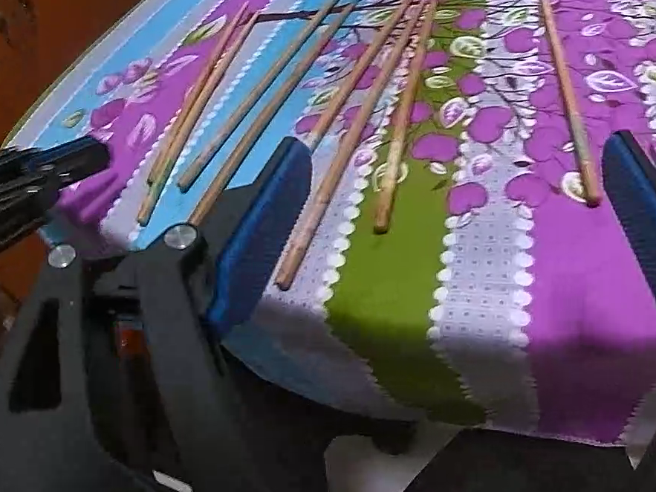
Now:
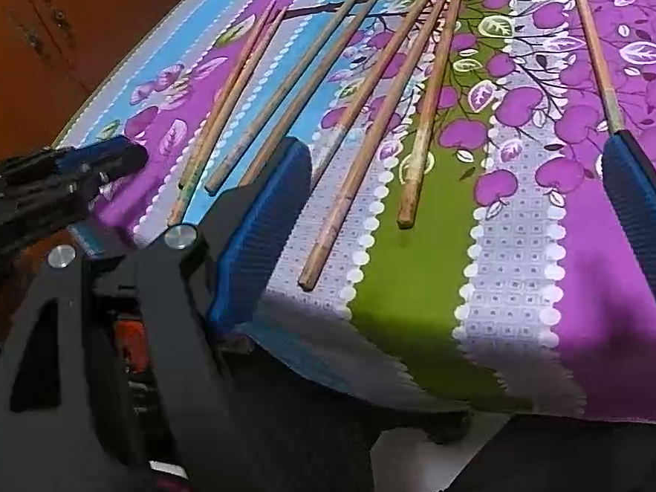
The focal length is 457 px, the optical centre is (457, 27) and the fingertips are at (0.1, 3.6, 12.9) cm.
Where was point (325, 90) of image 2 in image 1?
[299, 96]
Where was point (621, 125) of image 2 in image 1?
[585, 146]
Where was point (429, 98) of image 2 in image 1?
[403, 111]
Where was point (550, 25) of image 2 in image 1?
[520, 49]
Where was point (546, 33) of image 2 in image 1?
[516, 56]
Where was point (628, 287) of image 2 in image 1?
[596, 293]
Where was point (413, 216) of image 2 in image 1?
[388, 222]
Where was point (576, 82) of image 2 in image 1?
[543, 105]
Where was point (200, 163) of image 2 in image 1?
[171, 159]
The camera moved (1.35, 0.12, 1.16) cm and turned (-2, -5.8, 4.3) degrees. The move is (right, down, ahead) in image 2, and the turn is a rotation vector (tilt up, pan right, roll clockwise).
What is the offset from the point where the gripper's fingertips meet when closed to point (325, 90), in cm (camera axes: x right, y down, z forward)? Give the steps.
Match in image 1: (299, 96)
Lens distortion: too large to triangulate
Depth by eye ≈ 28.1 cm
Right of the camera ≈ -8.4 cm
Down from the camera ≈ 4.0 cm
Offset = (right, down, depth) - fingertips = (-8.4, 4.0, 28.1) - (0.1, 3.6, 12.9) = (-8.5, 0.4, 15.2) cm
If I closed now, would that point be between the fingertips? no
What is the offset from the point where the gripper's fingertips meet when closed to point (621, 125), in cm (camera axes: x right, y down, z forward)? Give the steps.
Match in image 1: (585, 146)
Lens distortion: too large to triangulate
Depth by eye ≈ 18.2 cm
Right of the camera ≈ 7.0 cm
Down from the camera ≈ 4.1 cm
Offset = (right, down, depth) - fingertips = (7.0, 4.1, 18.2) - (0.1, 3.6, 12.9) = (6.9, 0.5, 5.3) cm
If I closed now, would that point be between the fingertips? no
